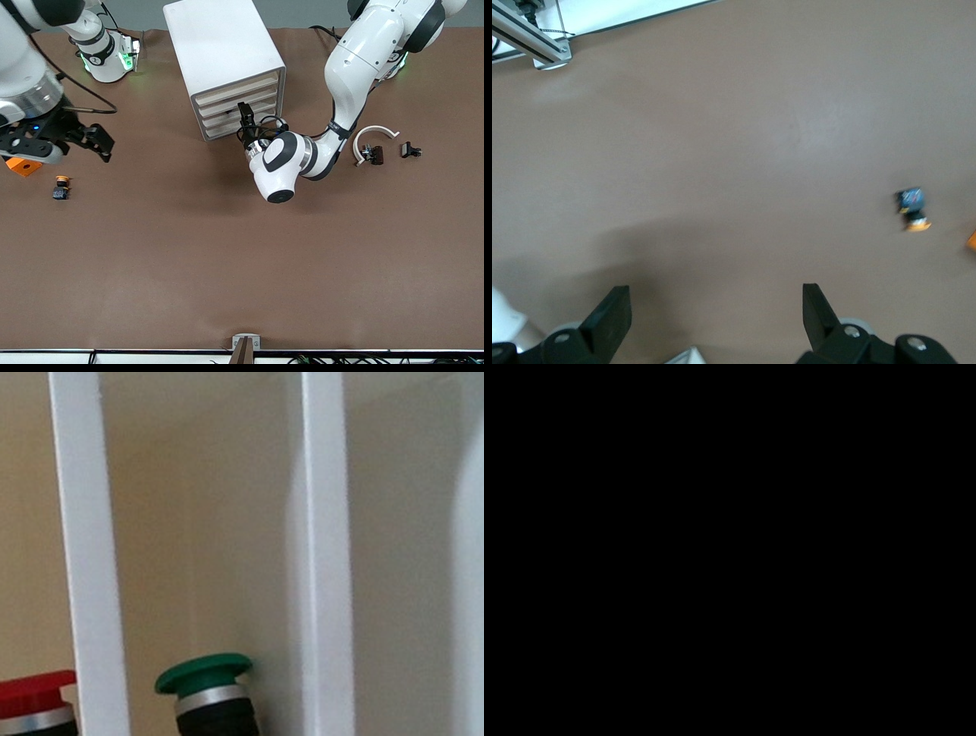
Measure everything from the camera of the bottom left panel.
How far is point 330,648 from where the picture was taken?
7.14 inches

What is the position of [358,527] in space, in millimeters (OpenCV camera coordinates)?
(49, -11, 277)

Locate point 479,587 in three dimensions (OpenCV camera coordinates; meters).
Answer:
(0.080, 0.012, 0.219)

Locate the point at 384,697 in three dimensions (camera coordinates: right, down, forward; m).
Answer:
(0.061, 0.061, 0.270)

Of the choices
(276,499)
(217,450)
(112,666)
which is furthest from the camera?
(217,450)

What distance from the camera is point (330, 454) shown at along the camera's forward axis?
0.594ft

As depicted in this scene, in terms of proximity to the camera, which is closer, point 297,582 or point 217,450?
point 297,582

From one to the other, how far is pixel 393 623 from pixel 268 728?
0.071m

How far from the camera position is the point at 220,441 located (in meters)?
0.250

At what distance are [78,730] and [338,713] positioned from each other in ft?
0.299

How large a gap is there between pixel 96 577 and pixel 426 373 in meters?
0.136

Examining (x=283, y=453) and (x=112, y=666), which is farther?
(x=283, y=453)

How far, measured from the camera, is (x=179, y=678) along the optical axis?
0.233 meters

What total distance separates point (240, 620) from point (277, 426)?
8.0 cm

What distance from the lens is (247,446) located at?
224 millimetres

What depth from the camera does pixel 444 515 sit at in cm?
23.3

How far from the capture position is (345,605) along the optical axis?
0.599ft

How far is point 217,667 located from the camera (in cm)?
23.2

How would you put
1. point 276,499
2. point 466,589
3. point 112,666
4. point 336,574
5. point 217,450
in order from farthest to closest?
point 217,450, point 466,589, point 276,499, point 336,574, point 112,666

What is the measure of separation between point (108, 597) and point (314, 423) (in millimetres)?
74

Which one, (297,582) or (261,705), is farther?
(261,705)

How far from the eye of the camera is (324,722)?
18.1 centimetres

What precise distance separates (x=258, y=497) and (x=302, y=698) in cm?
7.0
